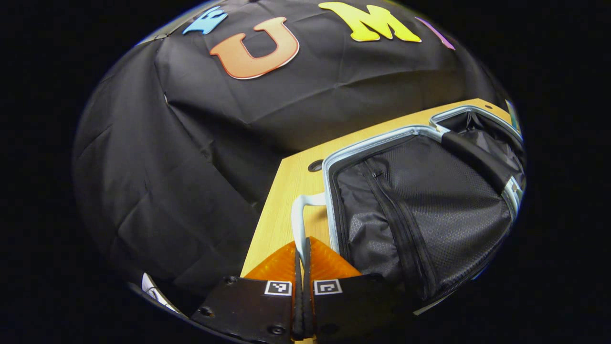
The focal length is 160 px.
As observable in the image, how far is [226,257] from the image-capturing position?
0.49m

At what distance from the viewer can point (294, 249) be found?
0.12 metres

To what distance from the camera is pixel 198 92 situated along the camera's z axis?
381 millimetres

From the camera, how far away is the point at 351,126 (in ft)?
1.49

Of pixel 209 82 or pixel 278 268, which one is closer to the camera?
pixel 278 268

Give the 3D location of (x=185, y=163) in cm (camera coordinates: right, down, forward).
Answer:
(-44.9, -4.7, 44.6)

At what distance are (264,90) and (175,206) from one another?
1.842 feet

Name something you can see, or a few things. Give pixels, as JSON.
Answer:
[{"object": "suitcase handle", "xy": [299, 224]}]

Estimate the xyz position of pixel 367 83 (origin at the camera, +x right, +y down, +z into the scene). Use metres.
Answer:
(0.193, -0.318, 0.365)

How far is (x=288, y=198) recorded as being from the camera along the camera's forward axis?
0.34 metres

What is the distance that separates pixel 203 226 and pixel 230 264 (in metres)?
0.22

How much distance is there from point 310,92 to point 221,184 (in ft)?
1.64

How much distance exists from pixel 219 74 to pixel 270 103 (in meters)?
0.25

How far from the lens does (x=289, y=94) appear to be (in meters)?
0.41

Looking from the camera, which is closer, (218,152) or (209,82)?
(209,82)

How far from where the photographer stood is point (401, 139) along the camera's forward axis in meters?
0.24

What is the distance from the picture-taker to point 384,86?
1.181 feet

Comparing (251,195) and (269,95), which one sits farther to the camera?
(251,195)
